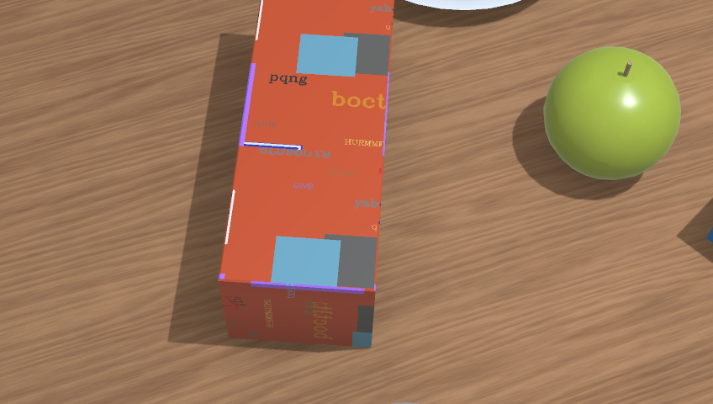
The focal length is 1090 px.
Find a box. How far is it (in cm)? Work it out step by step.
Location: (309, 175)
Edge pixels: (235, 164), (382, 174)
Span in pixels = √((382 − 235)² + (174 − 164)²) = 147 px
Actual span ≈ 7.3 cm
Depth = focal length × actual span ÷ span in pixels = 1090 × 7.3 ÷ 147 = 54.1 cm
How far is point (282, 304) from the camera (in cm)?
52.7
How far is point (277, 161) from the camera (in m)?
0.545
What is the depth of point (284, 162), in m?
0.545
